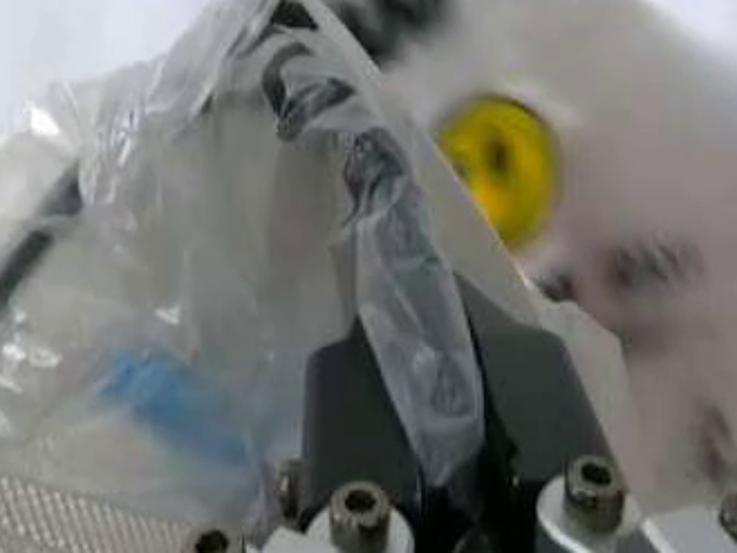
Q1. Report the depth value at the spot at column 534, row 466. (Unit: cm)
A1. 9.8

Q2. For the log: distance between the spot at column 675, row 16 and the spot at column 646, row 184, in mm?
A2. 54

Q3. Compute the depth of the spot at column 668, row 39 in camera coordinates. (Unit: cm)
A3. 27.5

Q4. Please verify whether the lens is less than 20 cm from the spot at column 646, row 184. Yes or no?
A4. No.

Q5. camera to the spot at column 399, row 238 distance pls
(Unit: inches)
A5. 4.6

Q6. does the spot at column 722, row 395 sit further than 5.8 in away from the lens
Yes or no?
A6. Yes.

